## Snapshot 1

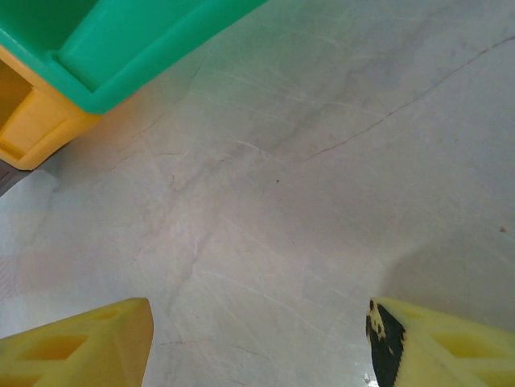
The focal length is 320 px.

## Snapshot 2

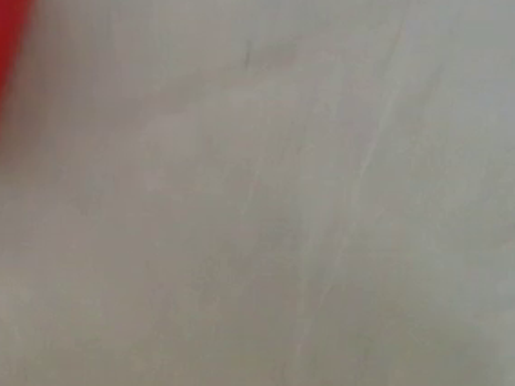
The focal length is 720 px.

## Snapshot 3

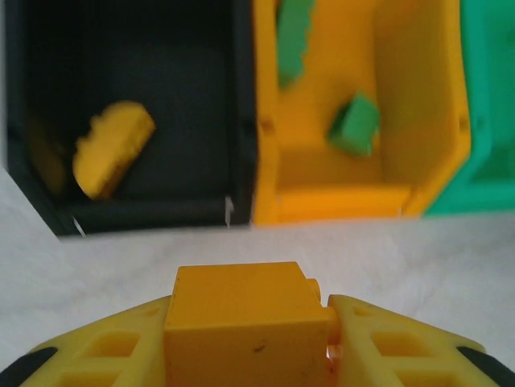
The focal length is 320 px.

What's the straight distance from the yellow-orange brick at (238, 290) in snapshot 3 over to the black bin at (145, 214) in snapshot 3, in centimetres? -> approximately 12.1 cm
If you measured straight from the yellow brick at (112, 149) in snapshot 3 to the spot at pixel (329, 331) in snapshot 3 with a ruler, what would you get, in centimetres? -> approximately 16.8 cm
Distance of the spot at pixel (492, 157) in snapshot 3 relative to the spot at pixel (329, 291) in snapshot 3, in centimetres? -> approximately 18.0 cm
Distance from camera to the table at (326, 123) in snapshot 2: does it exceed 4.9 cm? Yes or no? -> yes
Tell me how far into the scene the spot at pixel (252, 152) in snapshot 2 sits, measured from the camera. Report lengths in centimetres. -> approximately 9.8 cm
